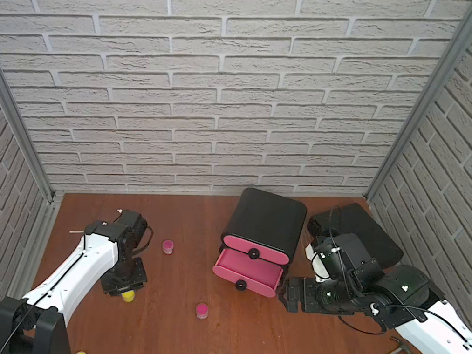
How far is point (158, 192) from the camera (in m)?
1.254
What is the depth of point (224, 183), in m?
1.236
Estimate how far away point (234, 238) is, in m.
0.889
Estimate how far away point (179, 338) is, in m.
0.901
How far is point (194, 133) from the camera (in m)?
1.081
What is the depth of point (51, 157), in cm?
114.9
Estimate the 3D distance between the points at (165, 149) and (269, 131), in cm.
34.3
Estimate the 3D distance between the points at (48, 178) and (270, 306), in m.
0.883
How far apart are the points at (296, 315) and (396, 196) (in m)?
0.552
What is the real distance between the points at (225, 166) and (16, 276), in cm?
77.4
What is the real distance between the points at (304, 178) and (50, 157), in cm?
89.4
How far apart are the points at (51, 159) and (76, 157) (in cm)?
8.5
